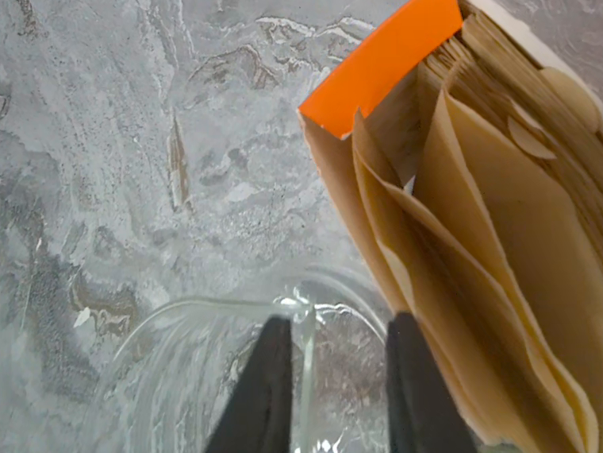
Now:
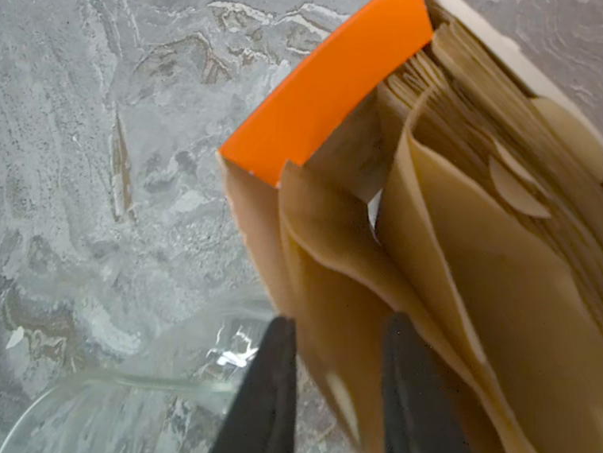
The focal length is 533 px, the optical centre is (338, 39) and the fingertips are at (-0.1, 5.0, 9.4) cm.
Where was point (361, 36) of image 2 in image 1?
[405, 23]
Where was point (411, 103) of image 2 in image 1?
[444, 76]
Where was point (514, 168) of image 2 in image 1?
[527, 121]
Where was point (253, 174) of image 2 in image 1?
[324, 128]
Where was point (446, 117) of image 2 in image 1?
[473, 86]
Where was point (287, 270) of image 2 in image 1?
[361, 203]
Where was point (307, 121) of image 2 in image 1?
[364, 88]
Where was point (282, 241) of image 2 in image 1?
[355, 175]
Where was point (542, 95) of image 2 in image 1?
[549, 66]
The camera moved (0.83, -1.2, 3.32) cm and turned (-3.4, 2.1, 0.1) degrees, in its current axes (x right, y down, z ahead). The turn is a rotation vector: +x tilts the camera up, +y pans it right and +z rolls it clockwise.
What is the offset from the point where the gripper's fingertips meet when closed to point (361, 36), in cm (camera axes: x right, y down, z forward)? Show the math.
Match in image 1: (405, 23)
Lens distortion: small
Corrected for the turn = (405, 23) rotated by (3.4, -2.1, -0.1) degrees = (385, -9)
Parallax in y = -9 - 36 = -45 px
Pixels from centre = -9 - 39 = -48 px
Depth = (focal length * move down - pixels from centre * move ahead) / parallax = (533 * (-1.2) - (-48) * 3.32) / (-45) = (-639.6 - (-159.36)) / (-45) = -480.24 / (-45) = 10.7 cm
Right of the camera = (x - centre x) * depth / focal length = (361 - 338) * 10.7 / 533 = 0.5 cm
Down from the camera = (y - centre y) * depth / focal length = (36 - 39) * 10.7 / 533 = -0.1 cm
Offset = (right, down, depth) - fingertips = (0.5, -0.1, 10.7) - (-0.1, 5.0, 9.4) = (0.6, -5.1, 1.3) cm
Would closing now pinch that exact spot? no
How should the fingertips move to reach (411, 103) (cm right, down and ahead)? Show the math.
Match in image 1: (444, 76)
Lens distortion: small
Corrected for the turn = (444, 76) rotated by (3.4, -2.1, -0.1) degrees = (424, 44)
Parallax in y = 44 - 103 = -59 px
Pixels from centre = 44 - 39 = 5 px
Depth = (focal length * move down - pixels from centre * move ahead) / parallax = (533 * (-1.2) - 5 * 3.32) / (-59) = (-639.6 - 16.6) / (-59) = -656.2 / (-59) = 11.1 cm
Right of the camera = (x - centre x) * depth / focal length = (411 - 338) * 11.1 / 533 = 1.5 cm
Down from the camera = (y - centre y) * depth / focal length = (103 - 39) * 11.1 / 533 = 1.3 cm
Offset = (right, down, depth) - fingertips = (1.5, 1.3, 11.1) - (-0.1, 5.0, 9.4) = (1.6, -3.7, 1.7) cm
Would closing now pinch that exact spot? no
